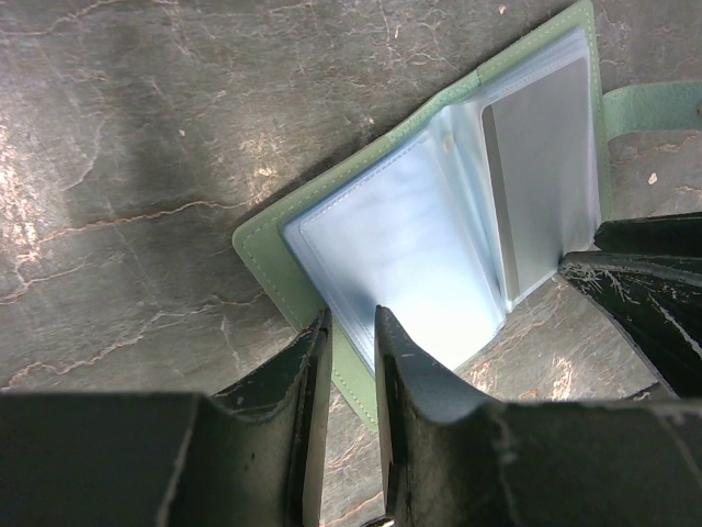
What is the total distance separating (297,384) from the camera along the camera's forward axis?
0.275 feet

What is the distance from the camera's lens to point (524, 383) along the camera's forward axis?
22.8cm

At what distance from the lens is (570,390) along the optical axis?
252mm

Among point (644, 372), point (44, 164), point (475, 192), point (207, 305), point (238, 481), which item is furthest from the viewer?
point (644, 372)

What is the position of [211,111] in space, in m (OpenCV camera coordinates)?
(-0.040, -0.042, 0.117)

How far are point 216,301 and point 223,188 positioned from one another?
0.035m

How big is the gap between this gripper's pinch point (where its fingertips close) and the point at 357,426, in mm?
57

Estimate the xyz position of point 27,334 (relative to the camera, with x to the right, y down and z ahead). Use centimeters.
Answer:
(-8.7, 1.8, 11.2)

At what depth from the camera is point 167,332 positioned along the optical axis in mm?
130

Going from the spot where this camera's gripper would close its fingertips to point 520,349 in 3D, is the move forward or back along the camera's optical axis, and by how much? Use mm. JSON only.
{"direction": "forward", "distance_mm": 67}

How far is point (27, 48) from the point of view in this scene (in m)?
0.095

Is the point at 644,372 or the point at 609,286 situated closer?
the point at 609,286

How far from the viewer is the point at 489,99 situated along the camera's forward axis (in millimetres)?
152

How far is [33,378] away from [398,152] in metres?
0.125

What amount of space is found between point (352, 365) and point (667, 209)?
0.672ft

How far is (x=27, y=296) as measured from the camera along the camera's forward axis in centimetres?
11.0

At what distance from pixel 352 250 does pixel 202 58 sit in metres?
0.071

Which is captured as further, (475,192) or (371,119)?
(475,192)

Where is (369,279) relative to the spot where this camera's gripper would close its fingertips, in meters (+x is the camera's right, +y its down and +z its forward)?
(0.006, -0.015, 0.000)

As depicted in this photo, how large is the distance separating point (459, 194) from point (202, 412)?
0.137m

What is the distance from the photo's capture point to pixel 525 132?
16.4 cm

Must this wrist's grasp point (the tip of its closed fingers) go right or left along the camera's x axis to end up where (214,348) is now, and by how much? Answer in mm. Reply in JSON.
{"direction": "left", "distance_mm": 44}

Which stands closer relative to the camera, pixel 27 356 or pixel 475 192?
pixel 27 356

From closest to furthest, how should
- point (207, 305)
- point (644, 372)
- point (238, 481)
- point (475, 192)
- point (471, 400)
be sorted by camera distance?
1. point (238, 481)
2. point (471, 400)
3. point (207, 305)
4. point (475, 192)
5. point (644, 372)

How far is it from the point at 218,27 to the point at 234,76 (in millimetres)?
12

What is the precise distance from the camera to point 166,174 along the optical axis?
116 millimetres

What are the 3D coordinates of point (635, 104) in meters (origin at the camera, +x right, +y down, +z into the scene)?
(0.123, -0.071, 0.188)
